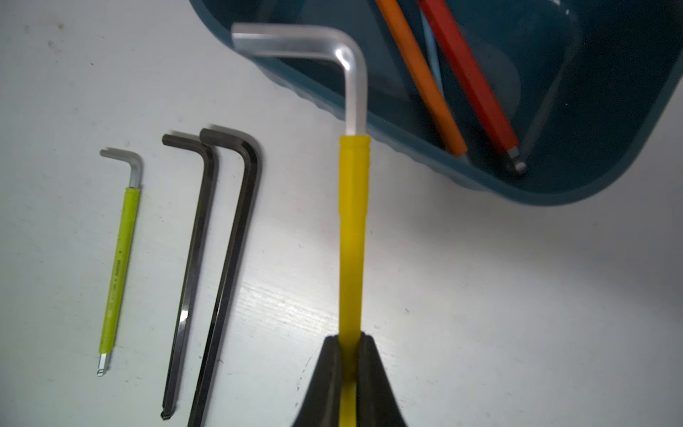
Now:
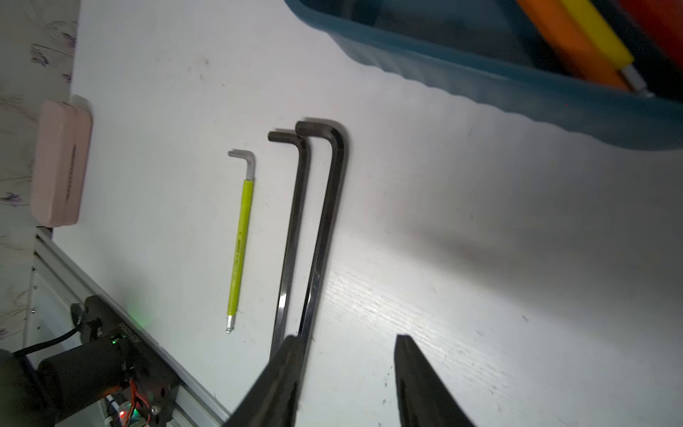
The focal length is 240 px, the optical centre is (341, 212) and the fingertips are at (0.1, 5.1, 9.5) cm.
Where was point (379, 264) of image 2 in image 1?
[293, 277]
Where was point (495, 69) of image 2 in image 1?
[385, 128]
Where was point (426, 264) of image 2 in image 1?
[336, 274]
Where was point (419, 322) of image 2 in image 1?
[329, 326]
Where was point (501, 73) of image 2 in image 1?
[388, 131]
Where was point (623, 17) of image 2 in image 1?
[465, 99]
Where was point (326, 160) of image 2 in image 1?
[237, 174]
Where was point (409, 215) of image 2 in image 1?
[322, 231]
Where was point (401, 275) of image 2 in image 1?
[313, 285]
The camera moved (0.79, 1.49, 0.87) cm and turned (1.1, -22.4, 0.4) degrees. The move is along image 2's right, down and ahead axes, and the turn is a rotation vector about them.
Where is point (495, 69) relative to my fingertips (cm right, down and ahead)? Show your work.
Match in image 1: (385, 128)
Lens distortion: small
Without the rotation = (385, 128) rotated by (-1.1, 22.4, -0.4) degrees = (494, 119)
Shift in y = 119 - 69 = 50 px
Pixels from centre = 119 - 212 = -93 px
Depth = (focal length · move down - pixels from centre · move ahead) / shift = (240 · 1.49 - (-93) · 0.87) / 50 = (357.6 - (-80.91)) / 50 = 438.51 / 50 = 8.8 cm
Right of the camera ≈ 5.7 cm
Down from the camera ≈ -4.9 cm
Offset = (right, down, depth) - fingertips = (5.7, -4.9, 8.8) - (0.1, 5.1, 9.5) = (5.6, -10.0, -0.7) cm
If I closed now, would that point be between the fingertips? no
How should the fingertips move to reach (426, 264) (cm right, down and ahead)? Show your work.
Match in image 1: (336, 274)
Lens distortion: small
Without the rotation = (336, 274) rotated by (-1.1, 22.4, -0.4) degrees = (435, 283)
Shift in y = 283 - 264 = 19 px
Pixels from centre = 283 - 212 = 71 px
Depth = (focal length · move down - pixels from centre · move ahead) / shift = (240 · 1.49 - 71 · 0.87) / 19 = (357.6 - 61.77) / 19 = 295.83 / 19 = 15.6 cm
Right of the camera ≈ 5.6 cm
Down from the camera ≈ 3.1 cm
Offset = (right, down, depth) - fingertips = (5.6, 3.1, 15.6) - (0.1, 5.1, 9.5) = (5.5, -2.0, 6.1) cm
If I closed now, would that point be between the fingertips? no
